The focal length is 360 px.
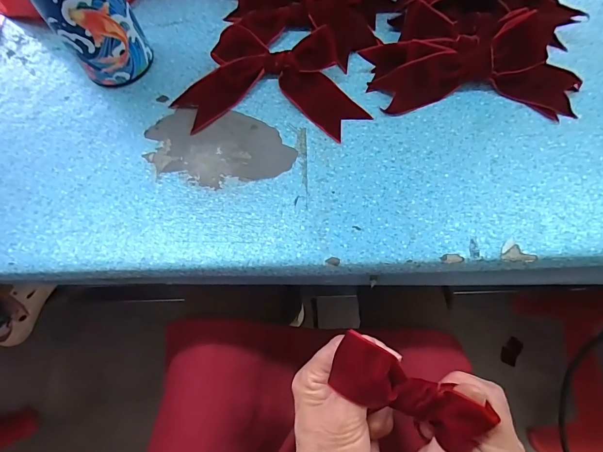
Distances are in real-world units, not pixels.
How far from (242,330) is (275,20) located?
30.4 centimetres

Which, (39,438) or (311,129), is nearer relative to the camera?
(311,129)

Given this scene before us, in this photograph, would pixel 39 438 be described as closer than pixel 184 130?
No

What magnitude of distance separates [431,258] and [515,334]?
2.695 ft

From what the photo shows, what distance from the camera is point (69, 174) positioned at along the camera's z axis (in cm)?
29.4

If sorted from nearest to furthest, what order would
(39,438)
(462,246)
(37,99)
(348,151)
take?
1. (462,246)
2. (348,151)
3. (37,99)
4. (39,438)

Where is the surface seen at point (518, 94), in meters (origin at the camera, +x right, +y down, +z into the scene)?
(0.182, -0.110, 0.299)

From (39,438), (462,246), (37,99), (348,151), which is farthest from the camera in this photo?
(39,438)

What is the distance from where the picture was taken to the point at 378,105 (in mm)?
306

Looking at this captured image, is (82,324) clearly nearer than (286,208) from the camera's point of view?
No

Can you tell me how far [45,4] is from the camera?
0.256 meters

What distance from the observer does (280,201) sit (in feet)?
0.907

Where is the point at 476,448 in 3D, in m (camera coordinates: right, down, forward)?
(0.104, 0.133, 0.212)

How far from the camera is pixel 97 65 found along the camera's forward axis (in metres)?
0.301

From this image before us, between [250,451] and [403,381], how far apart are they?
0.182m

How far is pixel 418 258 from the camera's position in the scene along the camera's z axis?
0.836ft

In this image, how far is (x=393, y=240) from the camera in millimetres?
261

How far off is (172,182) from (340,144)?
14.0 centimetres

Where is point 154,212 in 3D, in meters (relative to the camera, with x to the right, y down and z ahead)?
(-0.115, -0.011, 0.278)

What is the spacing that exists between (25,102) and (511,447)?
45.8 centimetres

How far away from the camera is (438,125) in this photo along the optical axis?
0.970ft

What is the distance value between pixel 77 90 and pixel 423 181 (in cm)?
31.7

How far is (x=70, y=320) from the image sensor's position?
92.7 cm
